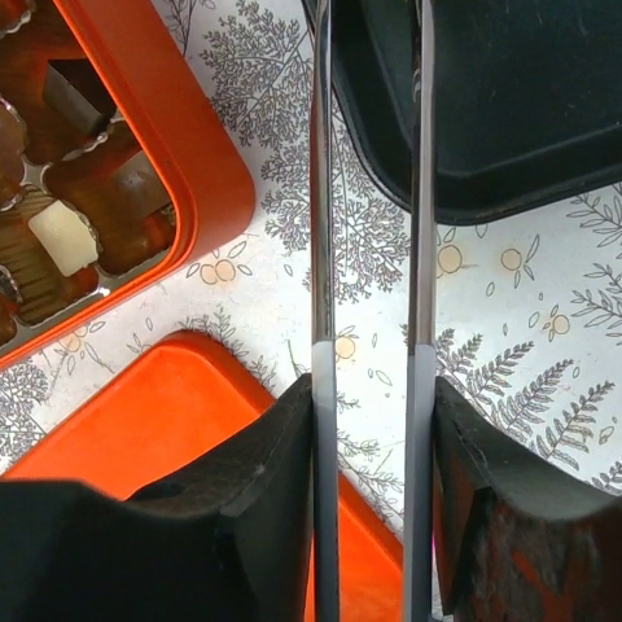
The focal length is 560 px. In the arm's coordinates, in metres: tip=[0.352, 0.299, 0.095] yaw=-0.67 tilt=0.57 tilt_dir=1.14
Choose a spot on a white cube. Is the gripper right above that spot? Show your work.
White cube: pixel (57, 226)
Going straight down, the gripper lands at: (408, 294)
Offset right in the image ≈ -0.137 m
Offset up in the image ≈ 0.030 m
Image right, in the arm's axes = (cos(yaw), sin(yaw)) = (cos(-0.67), sin(-0.67)) = (0.784, -0.621)
Image up, in the arm's axes = (-sin(yaw), cos(yaw)) = (0.621, 0.784)
Move = offset right · image right + offset up · image up = -0.137 · (0.784, -0.621) + 0.030 · (0.621, 0.784) = (-0.089, 0.109) m
Goal = tip + move = (0.352, 0.299) + (-0.089, 0.109) = (0.263, 0.408) m
Length of the move = √((-0.089)² + 0.109²) = 0.141 m
Lined up (within 0.02 m)? 0.141 ≥ 0.02, so no
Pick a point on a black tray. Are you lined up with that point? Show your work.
Black tray: pixel (595, 90)
Going straight down, the gripper lands at: (408, 294)
Offset right in the image ≈ 0.065 m
Offset up in the image ≈ 0.077 m
Image right, in the arm's axes = (cos(yaw), sin(yaw)) = (cos(-0.67), sin(-0.67)) = (0.784, -0.621)
Image up, in the arm's axes = (-sin(yaw), cos(yaw)) = (0.621, 0.784)
Move = offset right · image right + offset up · image up = 0.065 · (0.784, -0.621) + 0.077 · (0.621, 0.784) = (0.099, 0.020) m
Goal = tip + move = (0.352, 0.299) + (0.099, 0.020) = (0.451, 0.319) m
Length of the move = √(0.099² + 0.020²) = 0.101 m
Lined up (within 0.02 m)? 0.101 ≥ 0.02, so no
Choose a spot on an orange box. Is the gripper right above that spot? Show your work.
Orange box: pixel (118, 26)
Going straight down, the gripper lands at: (408, 294)
Offset right in the image ≈ -0.090 m
Offset up in the image ≈ 0.097 m
Image right, in the arm's axes = (cos(yaw), sin(yaw)) = (cos(-0.67), sin(-0.67)) = (0.784, -0.621)
Image up, in the arm's axes = (-sin(yaw), cos(yaw)) = (0.621, 0.784)
Move = offset right · image right + offset up · image up = -0.090 · (0.784, -0.621) + 0.097 · (0.621, 0.784) = (-0.010, 0.132) m
Goal = tip + move = (0.352, 0.299) + (-0.010, 0.132) = (0.342, 0.431) m
Length of the move = √((-0.010)² + 0.132²) = 0.132 m
Lined up (within 0.02 m)? 0.132 ≥ 0.02, so no
